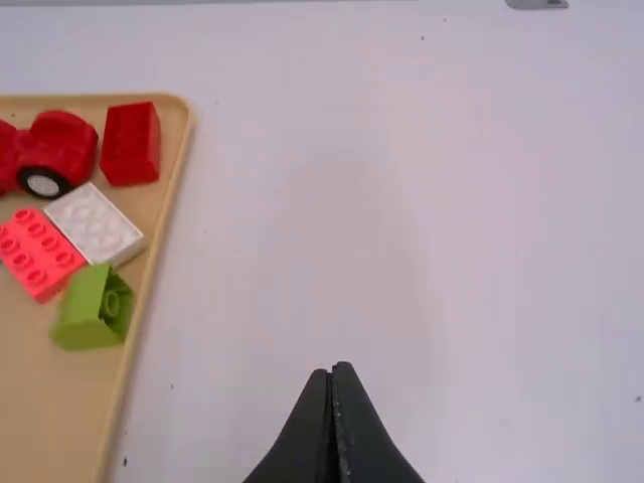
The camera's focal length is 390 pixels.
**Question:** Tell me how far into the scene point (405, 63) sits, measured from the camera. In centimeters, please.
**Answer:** 36.1 centimeters

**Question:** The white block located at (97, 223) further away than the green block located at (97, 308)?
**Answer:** Yes

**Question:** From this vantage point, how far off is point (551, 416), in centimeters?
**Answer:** 18.7 centimeters

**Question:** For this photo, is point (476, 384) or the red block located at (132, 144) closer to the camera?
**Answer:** Point (476, 384)

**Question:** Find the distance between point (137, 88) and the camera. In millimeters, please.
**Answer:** 338 millimeters

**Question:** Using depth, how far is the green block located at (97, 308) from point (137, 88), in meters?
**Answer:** 0.234 meters

